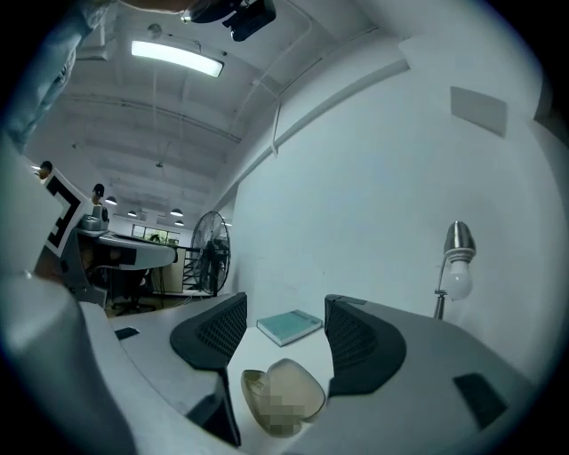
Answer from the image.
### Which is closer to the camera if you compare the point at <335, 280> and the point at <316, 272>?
I'd say the point at <335, 280>.

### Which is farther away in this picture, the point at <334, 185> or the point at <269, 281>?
The point at <269, 281> is the farther one.

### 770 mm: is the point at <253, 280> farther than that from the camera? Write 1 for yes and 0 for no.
1

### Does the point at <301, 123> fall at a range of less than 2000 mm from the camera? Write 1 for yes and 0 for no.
1

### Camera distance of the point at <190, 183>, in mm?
About 4343 mm.

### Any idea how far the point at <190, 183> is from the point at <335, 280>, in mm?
Roughly 5684 mm in a straight line.

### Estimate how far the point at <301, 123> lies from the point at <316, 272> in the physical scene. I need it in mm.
The distance is about 1113 mm.

